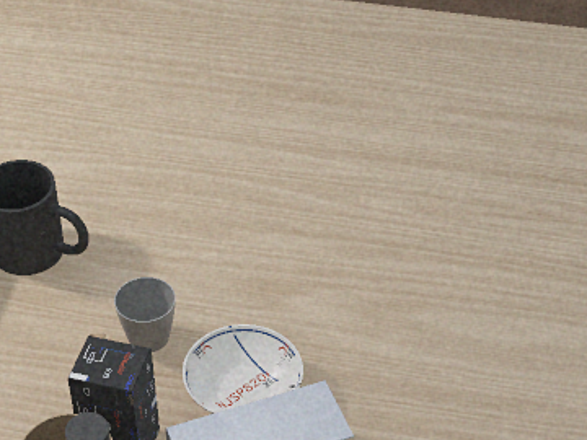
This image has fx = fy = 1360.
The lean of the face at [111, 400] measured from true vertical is 0 deg.
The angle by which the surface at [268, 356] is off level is 37 deg.
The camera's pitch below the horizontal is 44 deg.
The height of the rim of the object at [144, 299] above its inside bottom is 0.049 m.
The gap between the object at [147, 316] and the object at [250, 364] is 0.031 m.
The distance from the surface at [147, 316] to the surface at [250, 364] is 0.112 m.
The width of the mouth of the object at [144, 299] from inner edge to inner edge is 0.053 m.
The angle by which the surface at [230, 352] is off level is 36 deg.
